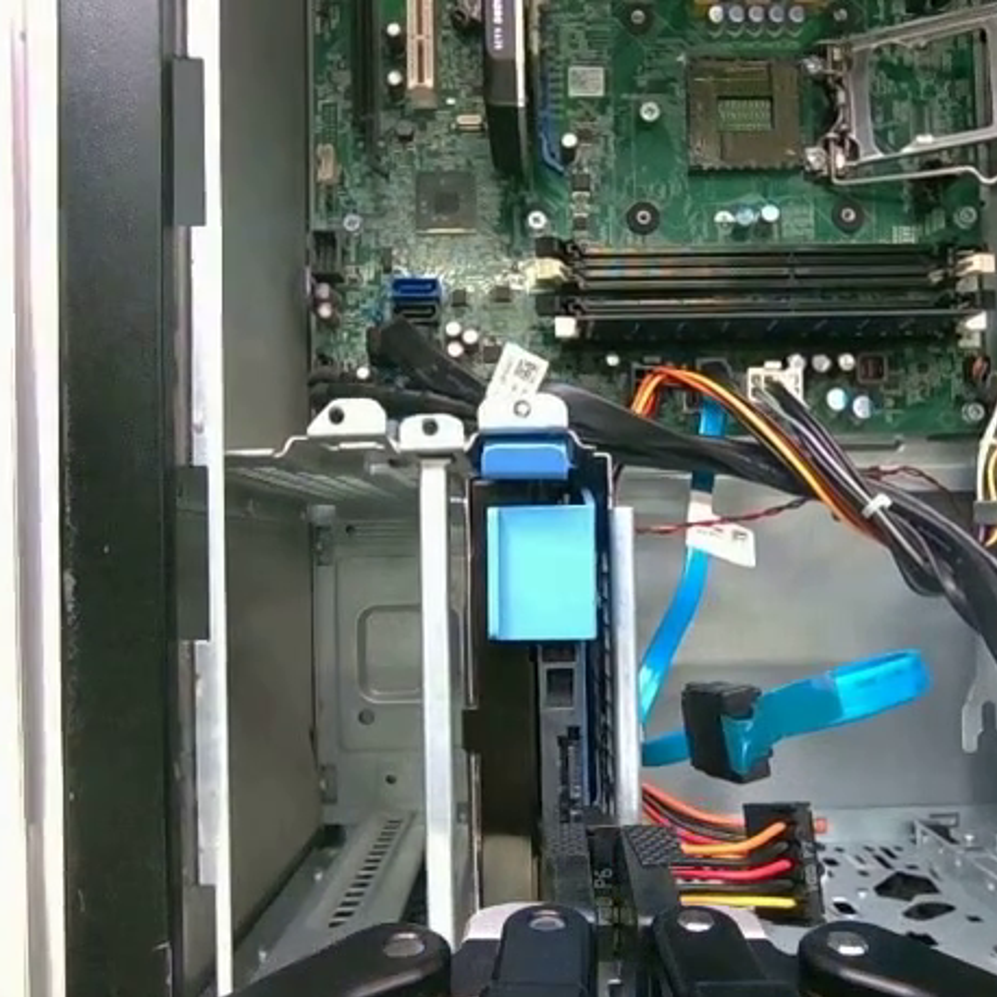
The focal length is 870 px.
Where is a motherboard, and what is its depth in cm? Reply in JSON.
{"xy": [586, 183], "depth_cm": 31.2}
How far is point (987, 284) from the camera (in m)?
0.299
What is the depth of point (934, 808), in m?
0.325
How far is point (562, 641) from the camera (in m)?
0.173
